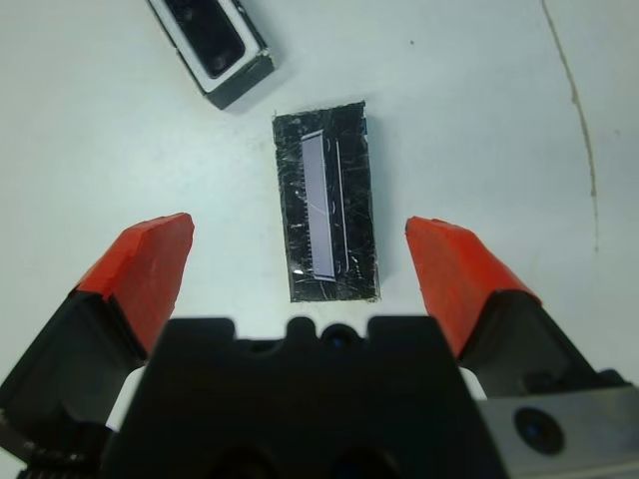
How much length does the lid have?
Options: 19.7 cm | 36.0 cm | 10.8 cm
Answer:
10.8 cm
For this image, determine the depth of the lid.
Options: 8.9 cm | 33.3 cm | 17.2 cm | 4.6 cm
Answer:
17.2 cm
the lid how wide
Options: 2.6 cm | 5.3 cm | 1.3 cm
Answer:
5.3 cm
